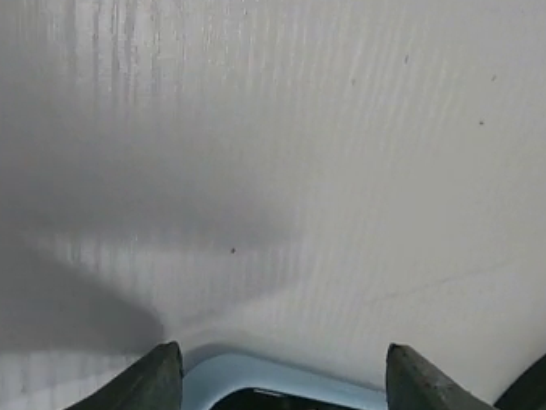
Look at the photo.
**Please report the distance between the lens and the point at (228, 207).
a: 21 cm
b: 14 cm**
b

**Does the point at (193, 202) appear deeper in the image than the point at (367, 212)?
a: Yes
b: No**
b

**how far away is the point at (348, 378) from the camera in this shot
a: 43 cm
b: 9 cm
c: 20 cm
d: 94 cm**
c

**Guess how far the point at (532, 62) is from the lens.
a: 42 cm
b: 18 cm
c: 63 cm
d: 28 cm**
b

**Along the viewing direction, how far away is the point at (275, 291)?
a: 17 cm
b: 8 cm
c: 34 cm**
a

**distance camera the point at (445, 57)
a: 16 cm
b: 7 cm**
a

